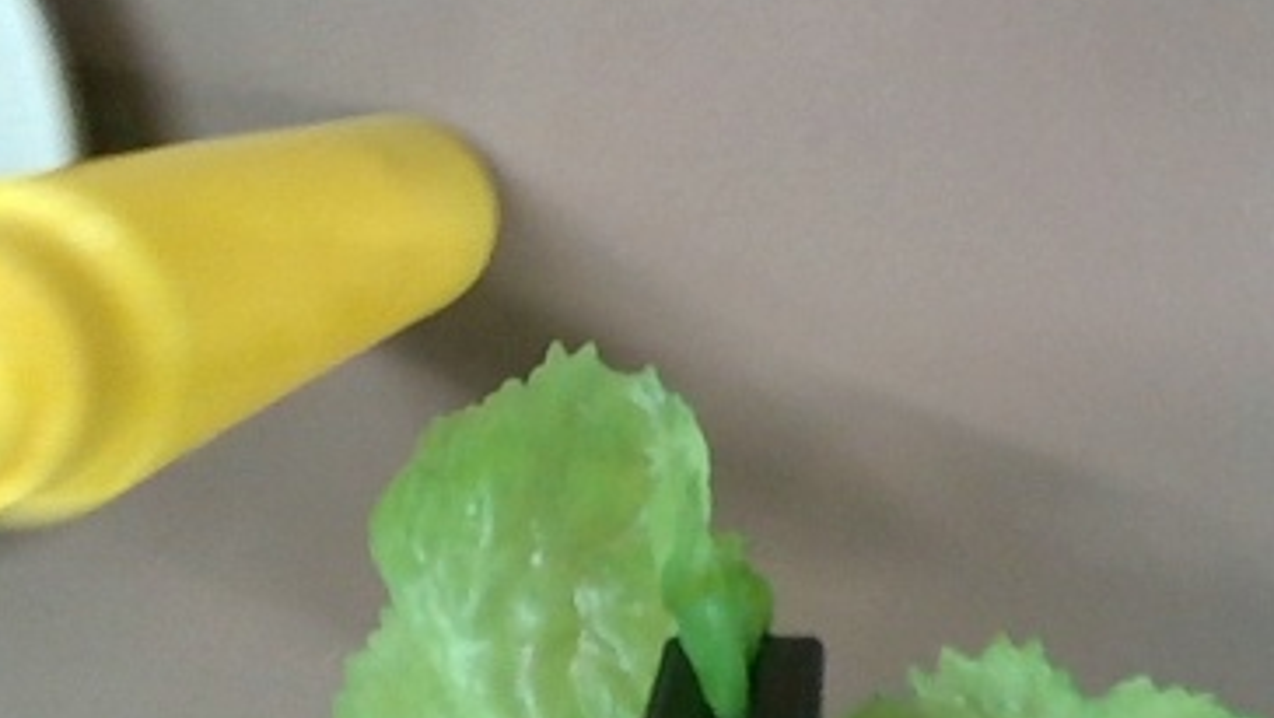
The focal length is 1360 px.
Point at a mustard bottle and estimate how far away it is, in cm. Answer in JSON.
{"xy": [33, 344], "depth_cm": 16.5}
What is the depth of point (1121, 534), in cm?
30.3
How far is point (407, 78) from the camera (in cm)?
30.4
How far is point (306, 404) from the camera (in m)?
0.317
